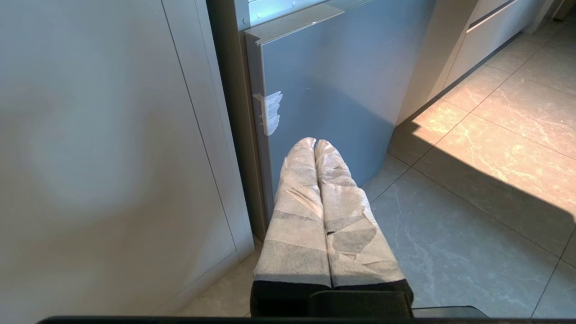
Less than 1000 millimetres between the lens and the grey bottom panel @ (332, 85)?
yes
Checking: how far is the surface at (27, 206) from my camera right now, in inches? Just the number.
16.0
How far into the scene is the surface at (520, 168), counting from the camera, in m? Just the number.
1.296
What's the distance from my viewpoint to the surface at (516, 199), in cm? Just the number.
118.6
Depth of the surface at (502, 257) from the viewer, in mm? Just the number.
1026
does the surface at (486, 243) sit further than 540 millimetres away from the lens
yes
